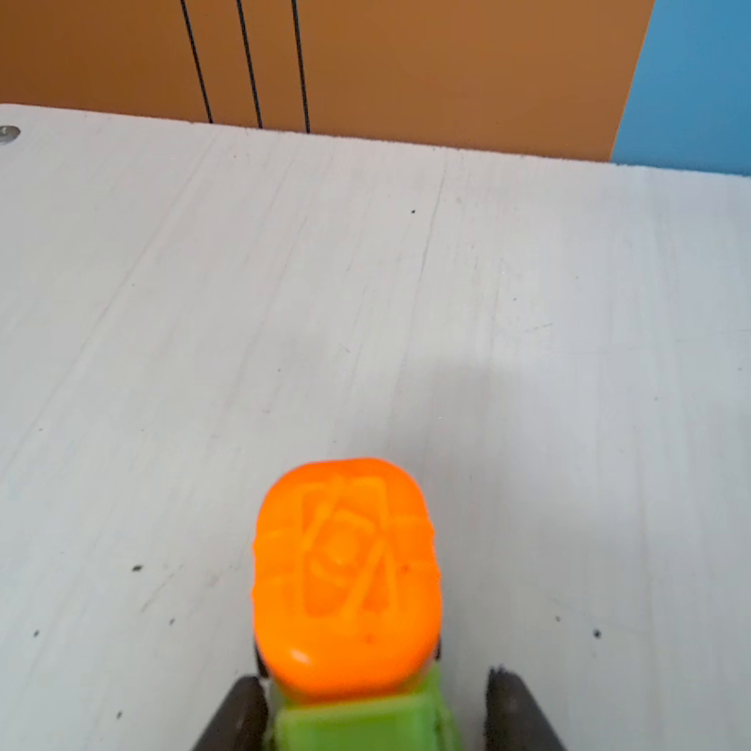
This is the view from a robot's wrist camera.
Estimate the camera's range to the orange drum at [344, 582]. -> 0.077 meters
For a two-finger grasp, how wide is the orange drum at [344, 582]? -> 0.024 meters
